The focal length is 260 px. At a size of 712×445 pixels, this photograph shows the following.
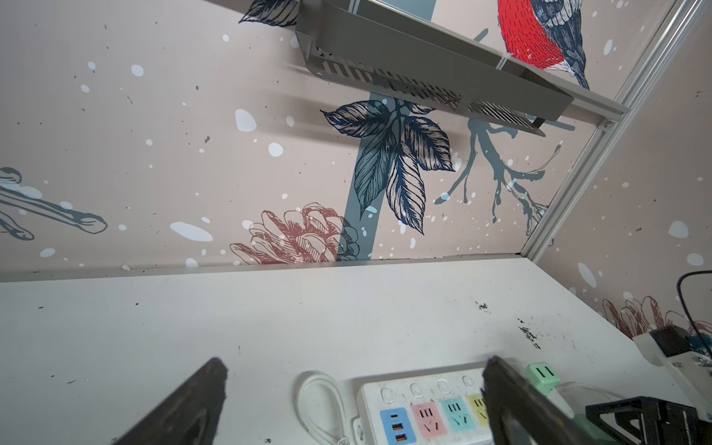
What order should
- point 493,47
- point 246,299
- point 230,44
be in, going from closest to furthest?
point 230,44, point 246,299, point 493,47

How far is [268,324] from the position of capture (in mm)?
397

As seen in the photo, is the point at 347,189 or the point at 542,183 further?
the point at 542,183

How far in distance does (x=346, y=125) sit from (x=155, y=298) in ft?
1.30

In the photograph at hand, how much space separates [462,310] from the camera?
0.54 m

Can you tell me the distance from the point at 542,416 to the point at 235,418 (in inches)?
12.90

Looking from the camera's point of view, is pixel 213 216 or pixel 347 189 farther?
pixel 347 189

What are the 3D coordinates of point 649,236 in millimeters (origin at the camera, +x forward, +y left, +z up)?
(610, -676, -30)

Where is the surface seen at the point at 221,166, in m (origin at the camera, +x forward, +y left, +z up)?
(0.423, 0.220, 0.085)

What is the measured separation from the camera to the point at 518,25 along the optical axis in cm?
48.7

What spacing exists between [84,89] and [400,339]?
1.783 feet

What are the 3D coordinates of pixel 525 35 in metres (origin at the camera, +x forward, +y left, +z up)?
(0.501, -0.325, 0.335)

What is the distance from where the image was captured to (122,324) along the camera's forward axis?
34.2cm

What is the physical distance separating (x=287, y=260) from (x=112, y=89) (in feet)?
1.19

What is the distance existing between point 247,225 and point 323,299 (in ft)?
0.62

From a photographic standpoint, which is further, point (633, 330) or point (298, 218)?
point (633, 330)

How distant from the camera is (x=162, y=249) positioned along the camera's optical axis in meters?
0.45

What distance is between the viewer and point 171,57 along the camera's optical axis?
13.23 inches

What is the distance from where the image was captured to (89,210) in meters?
0.38

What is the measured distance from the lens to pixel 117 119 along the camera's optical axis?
345mm

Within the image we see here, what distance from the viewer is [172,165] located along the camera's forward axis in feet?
1.30

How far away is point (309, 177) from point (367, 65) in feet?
0.81

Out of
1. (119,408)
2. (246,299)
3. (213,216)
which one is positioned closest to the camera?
(119,408)
